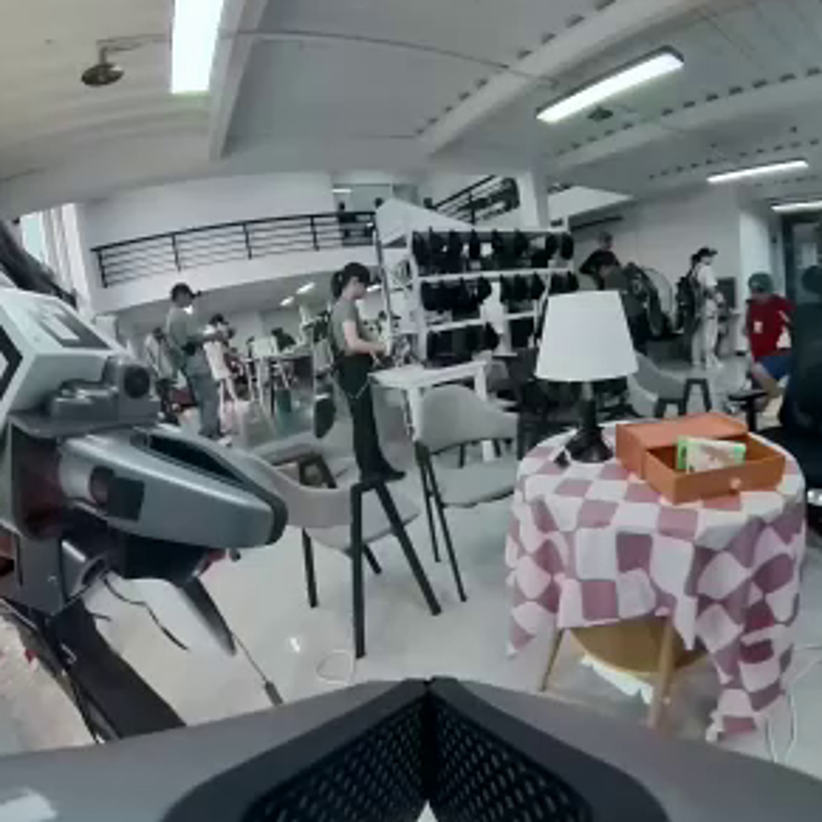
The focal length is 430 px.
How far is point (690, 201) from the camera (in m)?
4.65
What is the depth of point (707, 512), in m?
0.64
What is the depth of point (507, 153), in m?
4.00
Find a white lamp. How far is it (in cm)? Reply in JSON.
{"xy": [588, 343], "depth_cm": 80.6}
